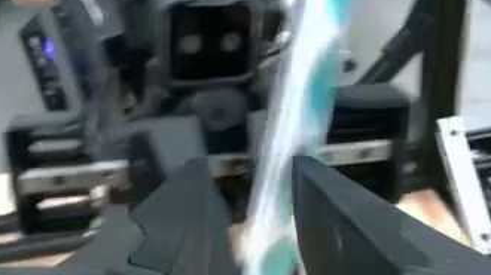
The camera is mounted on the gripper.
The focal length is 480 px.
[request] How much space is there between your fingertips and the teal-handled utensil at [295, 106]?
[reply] About 19mm.
